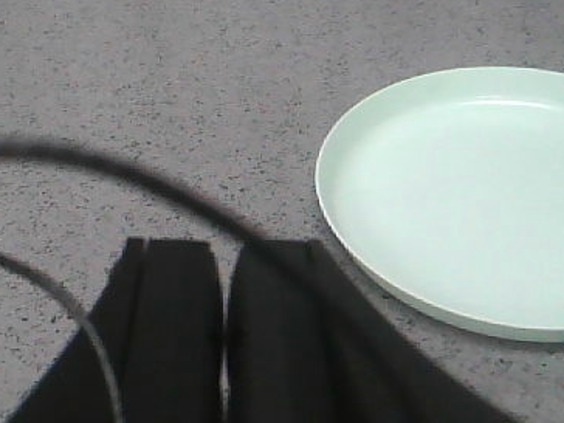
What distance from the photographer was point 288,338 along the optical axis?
9.7cm

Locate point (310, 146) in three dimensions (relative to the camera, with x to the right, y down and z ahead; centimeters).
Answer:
(1.6, -3.7, 43.3)

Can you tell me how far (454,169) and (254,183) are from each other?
10.5 centimetres

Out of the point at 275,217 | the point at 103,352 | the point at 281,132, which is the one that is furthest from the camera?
the point at 281,132

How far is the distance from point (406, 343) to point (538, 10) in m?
0.487

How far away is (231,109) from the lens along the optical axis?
0.466 metres

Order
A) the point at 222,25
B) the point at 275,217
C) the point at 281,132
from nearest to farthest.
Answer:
1. the point at 275,217
2. the point at 281,132
3. the point at 222,25

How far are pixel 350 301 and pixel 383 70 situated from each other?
15.89 inches

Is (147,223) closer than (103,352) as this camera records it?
No

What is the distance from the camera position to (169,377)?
3.37 inches

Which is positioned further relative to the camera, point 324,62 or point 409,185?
point 324,62

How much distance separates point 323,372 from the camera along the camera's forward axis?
0.303 ft

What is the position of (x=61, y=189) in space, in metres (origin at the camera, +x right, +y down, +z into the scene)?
(-0.124, -0.012, 0.422)

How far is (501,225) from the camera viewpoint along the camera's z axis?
1.221 ft

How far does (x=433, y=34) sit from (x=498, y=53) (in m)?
0.047

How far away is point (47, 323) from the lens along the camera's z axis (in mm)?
353

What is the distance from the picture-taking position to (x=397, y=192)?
1.292ft

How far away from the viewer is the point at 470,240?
0.367m

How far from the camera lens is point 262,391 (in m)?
0.088

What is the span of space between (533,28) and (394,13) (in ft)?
0.307

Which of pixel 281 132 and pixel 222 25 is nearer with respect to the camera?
pixel 281 132

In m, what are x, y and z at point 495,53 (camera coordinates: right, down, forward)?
(0.136, -0.101, 0.488)

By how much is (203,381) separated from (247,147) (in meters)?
0.355
